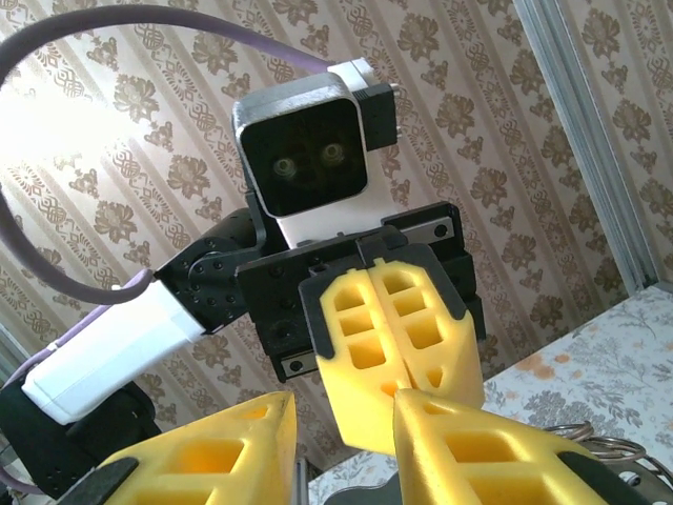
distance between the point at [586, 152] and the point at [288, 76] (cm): 51.2
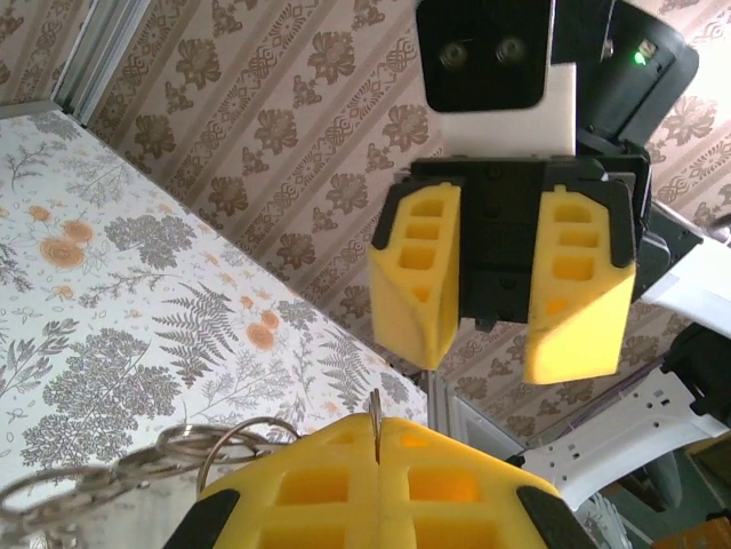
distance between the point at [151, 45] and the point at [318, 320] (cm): 46.5
